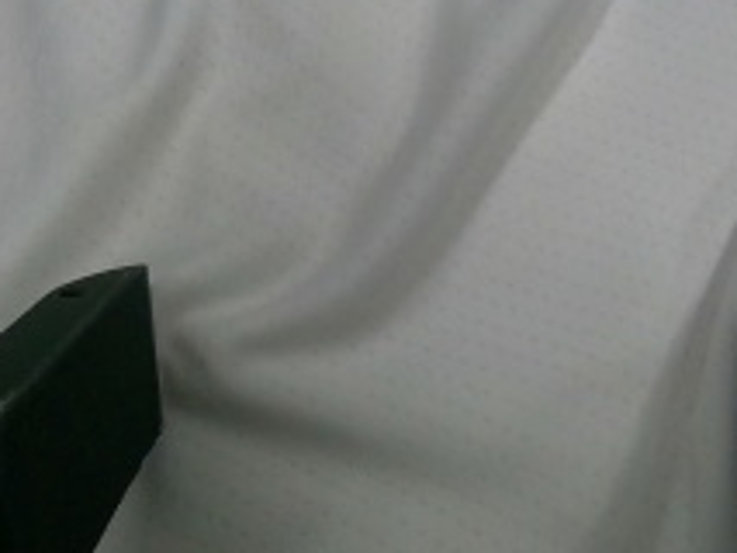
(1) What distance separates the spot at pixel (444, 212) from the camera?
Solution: approximately 14.5 centimeters
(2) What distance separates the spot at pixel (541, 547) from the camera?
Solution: approximately 13.2 centimeters
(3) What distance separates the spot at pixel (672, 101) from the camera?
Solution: approximately 14.9 centimeters
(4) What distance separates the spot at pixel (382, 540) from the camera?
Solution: approximately 13.4 centimeters
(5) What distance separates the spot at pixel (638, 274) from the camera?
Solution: approximately 14.2 centimeters
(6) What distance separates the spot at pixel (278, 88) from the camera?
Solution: approximately 15.2 centimeters
